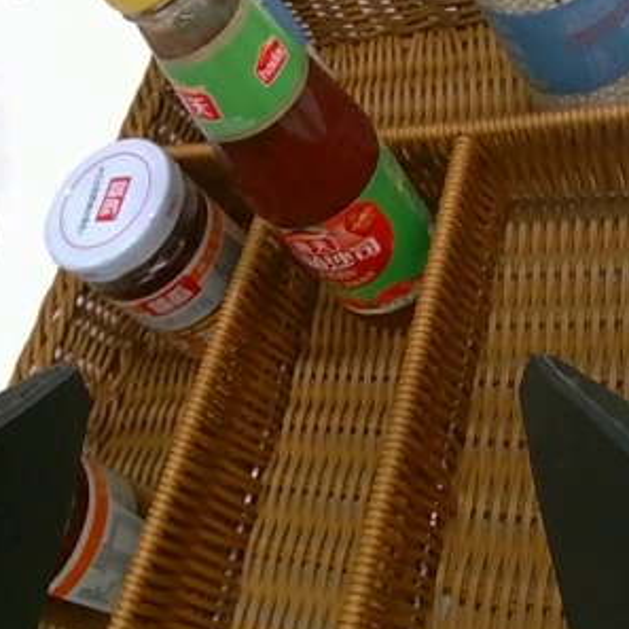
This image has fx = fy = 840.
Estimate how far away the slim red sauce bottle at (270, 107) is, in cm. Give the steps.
Real size ~ 4.2 cm
Edges: (220, 152), (318, 65)
Size in pixels = sqrt((318 - 220)**2 + (152 - 65)**2) = 131 px
Depth = focal length * real size / size in pixels = 840 * 4.2 / 131 = 26.9 cm
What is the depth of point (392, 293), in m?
0.327
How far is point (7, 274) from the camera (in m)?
0.514
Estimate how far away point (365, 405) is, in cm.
34.2
